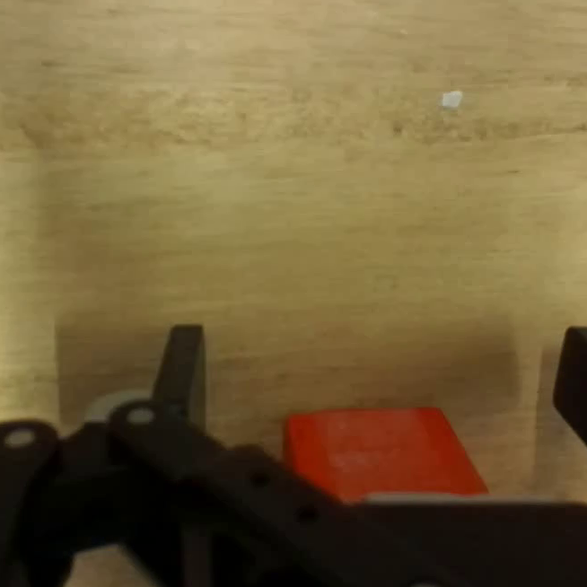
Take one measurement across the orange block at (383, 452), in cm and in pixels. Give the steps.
Real span ~ 4.2 cm
Edges: (285, 457), (464, 449)
Span in pixels = sqrt((464 - 285)**2 + (457 - 449)**2) = 179 px
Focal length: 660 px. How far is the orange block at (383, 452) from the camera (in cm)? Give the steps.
Depth = focal length * real span / span in pixels = 660 * 4.2 / 179 = 15.5 cm
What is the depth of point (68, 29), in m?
0.150
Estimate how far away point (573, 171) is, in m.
0.167
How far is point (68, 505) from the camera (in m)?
0.110
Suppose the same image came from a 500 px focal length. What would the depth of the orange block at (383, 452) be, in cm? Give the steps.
Depth = focal length * real span / span in pixels = 500 * 4.2 / 179 = 11.7 cm
